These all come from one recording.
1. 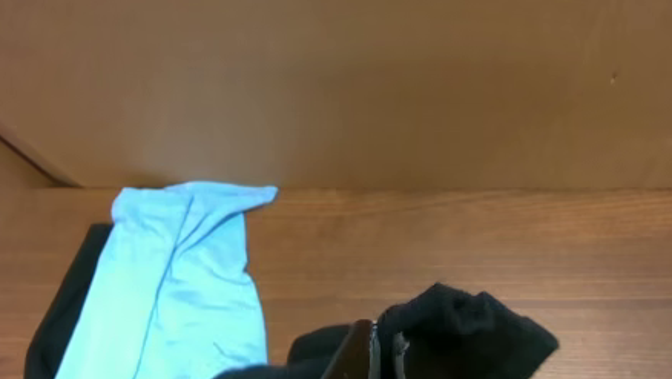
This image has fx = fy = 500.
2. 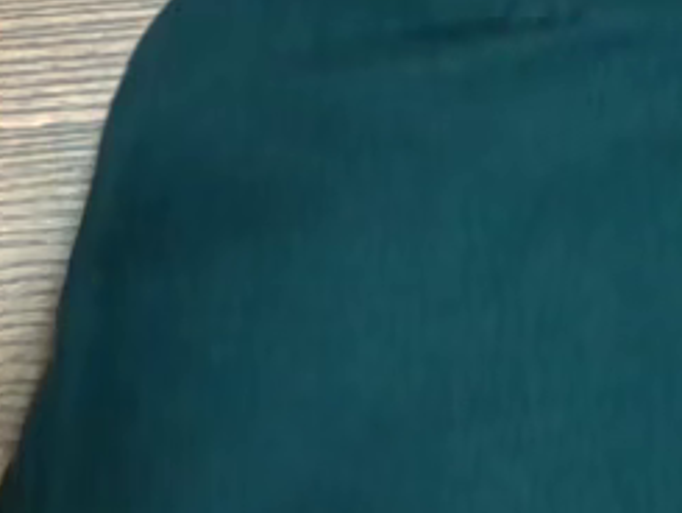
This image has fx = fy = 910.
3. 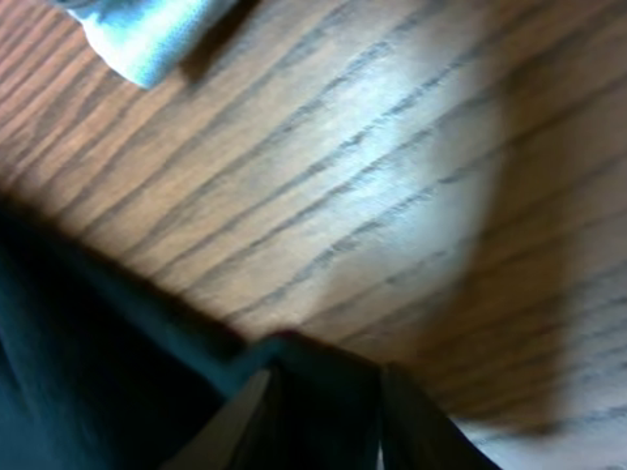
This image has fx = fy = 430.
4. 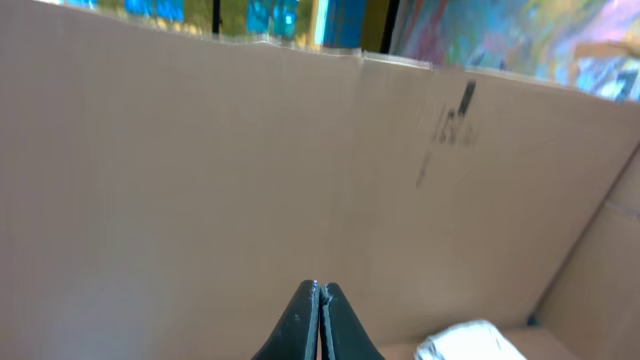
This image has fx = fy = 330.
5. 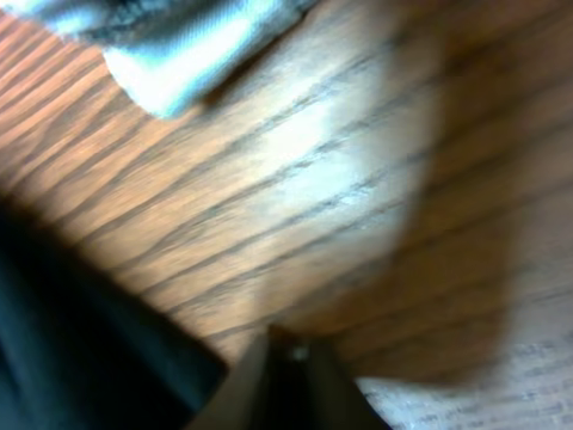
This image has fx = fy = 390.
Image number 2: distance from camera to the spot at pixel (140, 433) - 22.0 cm
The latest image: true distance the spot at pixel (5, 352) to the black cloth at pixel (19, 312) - 1.4 cm
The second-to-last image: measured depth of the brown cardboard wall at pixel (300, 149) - 58.4 cm
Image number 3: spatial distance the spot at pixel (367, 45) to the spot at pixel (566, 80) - 3.8 cm
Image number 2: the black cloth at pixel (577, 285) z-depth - 24.7 cm
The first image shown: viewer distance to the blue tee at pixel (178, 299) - 65.3 cm
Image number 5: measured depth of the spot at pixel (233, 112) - 9.1 cm
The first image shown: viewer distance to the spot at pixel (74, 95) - 59.2 cm
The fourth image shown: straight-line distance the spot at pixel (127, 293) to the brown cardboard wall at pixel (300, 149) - 45.1 cm
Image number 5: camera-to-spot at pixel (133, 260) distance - 10.9 cm
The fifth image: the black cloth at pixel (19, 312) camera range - 10.8 cm
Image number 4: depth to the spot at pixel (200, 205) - 58.9 cm
